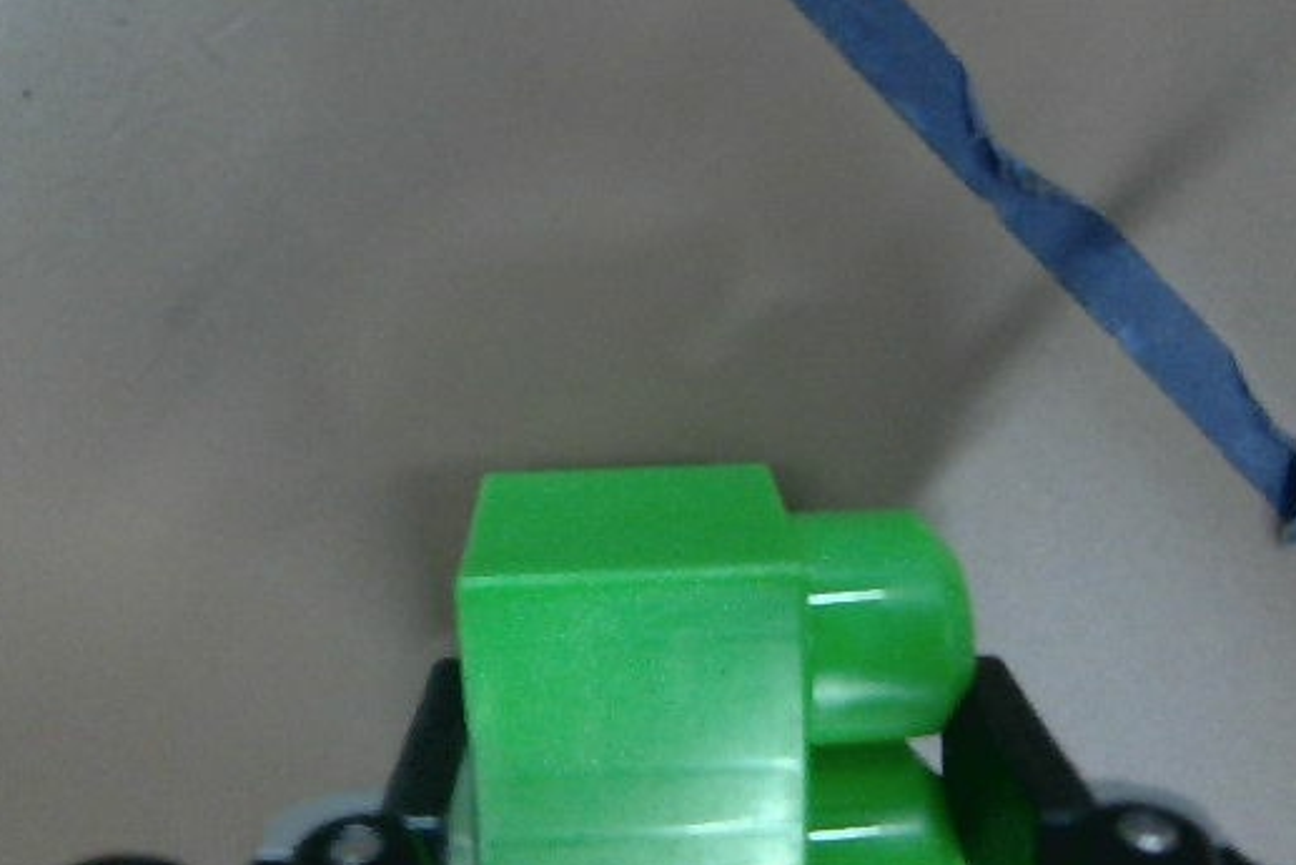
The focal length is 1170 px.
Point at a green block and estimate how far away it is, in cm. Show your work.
Pixel: (683, 643)
Edge pixels: (467, 683), (966, 683)
Size in the image = 966 - 467 = 499 px
Actual size ~ 5.7 cm
Distance from the camera = focal length * actual size / size in the image = 1170 * 5.7 / 499 = 13.4 cm
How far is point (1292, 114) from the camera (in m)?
0.150
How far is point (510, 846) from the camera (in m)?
0.127
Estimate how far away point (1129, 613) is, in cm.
16.4
